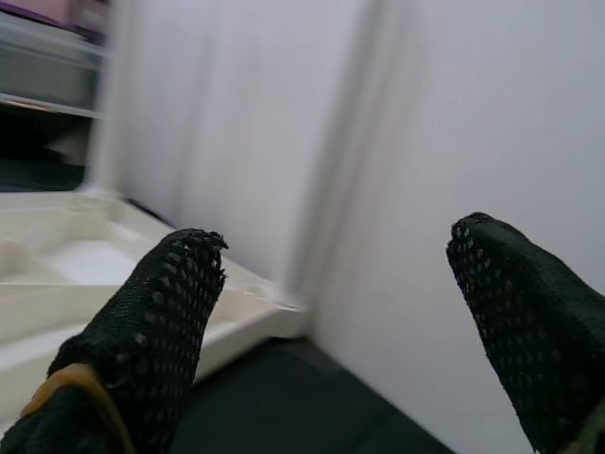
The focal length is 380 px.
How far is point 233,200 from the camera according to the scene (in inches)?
20.46

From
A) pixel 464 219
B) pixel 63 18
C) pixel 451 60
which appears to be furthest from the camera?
pixel 63 18

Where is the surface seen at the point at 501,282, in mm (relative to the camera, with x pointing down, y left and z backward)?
(12, -39, -76)

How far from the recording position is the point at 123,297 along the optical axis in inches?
2.65

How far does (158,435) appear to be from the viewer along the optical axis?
0.064 meters

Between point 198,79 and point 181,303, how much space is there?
0.575m

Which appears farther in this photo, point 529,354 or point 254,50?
point 254,50

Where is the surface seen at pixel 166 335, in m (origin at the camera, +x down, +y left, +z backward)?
(0.019, 0.024, -0.066)

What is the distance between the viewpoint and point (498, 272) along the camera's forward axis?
7.8 centimetres

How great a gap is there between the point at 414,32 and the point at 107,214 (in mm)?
426

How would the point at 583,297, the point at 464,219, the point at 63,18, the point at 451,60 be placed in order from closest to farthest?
1. the point at 583,297
2. the point at 464,219
3. the point at 451,60
4. the point at 63,18

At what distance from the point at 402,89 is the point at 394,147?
0.184 ft

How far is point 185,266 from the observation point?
8.0 cm

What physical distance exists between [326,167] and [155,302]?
372 mm

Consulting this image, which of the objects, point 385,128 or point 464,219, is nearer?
point 464,219

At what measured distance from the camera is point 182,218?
597 mm

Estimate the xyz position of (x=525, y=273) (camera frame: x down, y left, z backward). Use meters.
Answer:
(0.009, -0.041, -0.071)

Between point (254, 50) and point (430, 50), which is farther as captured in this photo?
point (254, 50)

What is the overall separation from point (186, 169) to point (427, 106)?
385 mm

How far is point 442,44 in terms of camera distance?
0.351 m

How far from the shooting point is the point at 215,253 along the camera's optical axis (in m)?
0.095

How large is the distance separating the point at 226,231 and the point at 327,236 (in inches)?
6.60

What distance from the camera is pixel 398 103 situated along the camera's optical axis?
37.6cm
